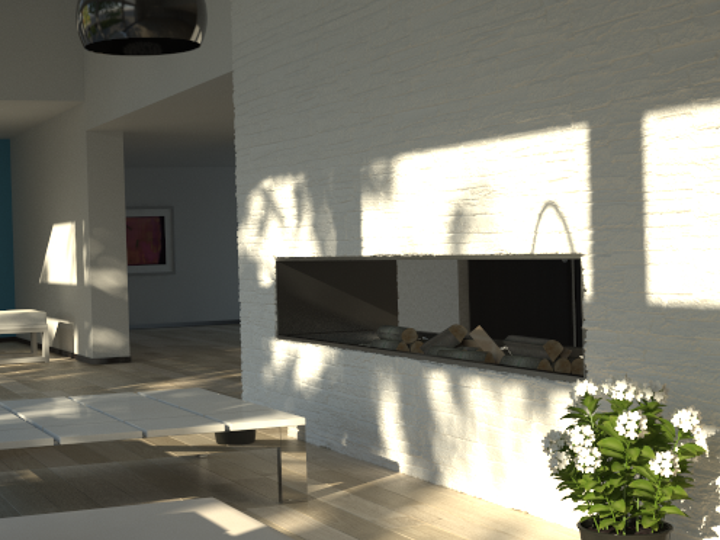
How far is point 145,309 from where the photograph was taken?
15418 millimetres

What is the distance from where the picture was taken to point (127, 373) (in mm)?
9744

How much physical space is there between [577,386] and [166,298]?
12371 millimetres

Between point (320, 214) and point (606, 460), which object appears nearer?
point (606, 460)

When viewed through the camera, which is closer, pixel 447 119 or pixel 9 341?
pixel 447 119

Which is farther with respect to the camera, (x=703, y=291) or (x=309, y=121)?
(x=309, y=121)

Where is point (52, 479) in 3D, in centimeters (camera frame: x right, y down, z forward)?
(-126, 87, 522)

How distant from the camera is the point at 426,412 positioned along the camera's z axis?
5.07m

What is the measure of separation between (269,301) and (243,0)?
5.22 feet

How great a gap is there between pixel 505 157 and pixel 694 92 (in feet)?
3.17

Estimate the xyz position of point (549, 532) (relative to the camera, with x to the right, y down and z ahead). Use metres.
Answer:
(0.60, 0.83, 4.18)

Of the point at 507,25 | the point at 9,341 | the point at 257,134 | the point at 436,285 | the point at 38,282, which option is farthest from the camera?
the point at 9,341

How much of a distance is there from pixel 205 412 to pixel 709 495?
199 cm

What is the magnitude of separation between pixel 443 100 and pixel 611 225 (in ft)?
3.64

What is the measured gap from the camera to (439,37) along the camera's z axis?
4.87 metres

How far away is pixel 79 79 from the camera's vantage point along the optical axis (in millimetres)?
10504

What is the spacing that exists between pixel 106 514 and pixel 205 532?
29 cm

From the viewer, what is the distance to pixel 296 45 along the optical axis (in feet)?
20.1

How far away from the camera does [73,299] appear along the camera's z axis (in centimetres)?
1115

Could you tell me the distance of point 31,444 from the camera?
14.0ft

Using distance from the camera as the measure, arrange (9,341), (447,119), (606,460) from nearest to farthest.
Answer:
1. (606,460)
2. (447,119)
3. (9,341)

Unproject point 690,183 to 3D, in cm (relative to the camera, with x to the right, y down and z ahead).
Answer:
(90, -24, 366)

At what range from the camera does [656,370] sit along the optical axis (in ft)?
12.5
